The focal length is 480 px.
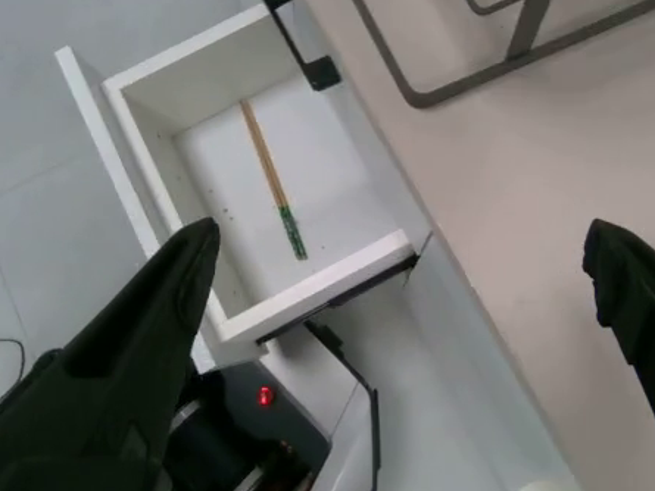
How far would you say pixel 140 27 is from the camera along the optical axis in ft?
3.653

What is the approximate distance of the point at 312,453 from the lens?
732mm

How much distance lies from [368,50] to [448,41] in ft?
0.122

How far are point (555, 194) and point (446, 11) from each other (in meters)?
0.100

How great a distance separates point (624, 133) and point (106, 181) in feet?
3.537

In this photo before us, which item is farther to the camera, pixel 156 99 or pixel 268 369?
pixel 268 369

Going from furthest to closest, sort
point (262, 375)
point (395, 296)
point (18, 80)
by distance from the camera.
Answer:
point (18, 80)
point (395, 296)
point (262, 375)

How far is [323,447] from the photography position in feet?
2.396

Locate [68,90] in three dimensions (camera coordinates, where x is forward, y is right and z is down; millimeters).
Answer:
(1125, -578, -348)

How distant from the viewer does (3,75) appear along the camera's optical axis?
3.807 feet

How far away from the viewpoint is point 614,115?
207 mm

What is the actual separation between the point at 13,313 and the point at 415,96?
3.740 feet

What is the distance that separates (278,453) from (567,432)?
0.652 m

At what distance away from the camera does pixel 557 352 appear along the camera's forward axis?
193mm

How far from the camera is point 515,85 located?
0.215 meters

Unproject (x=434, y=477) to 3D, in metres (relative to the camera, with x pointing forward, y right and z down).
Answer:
(0.894, 0.204, 0.442)

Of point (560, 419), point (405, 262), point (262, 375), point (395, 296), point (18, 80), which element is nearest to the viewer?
point (560, 419)

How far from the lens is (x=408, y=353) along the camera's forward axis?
36.36 inches

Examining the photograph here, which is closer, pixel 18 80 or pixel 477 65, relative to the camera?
pixel 477 65

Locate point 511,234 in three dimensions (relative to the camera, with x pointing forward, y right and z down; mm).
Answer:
(204, 80, -5)

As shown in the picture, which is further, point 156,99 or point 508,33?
point 156,99

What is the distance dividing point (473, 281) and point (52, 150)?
1.154 metres

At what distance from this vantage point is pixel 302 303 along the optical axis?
51.3 cm
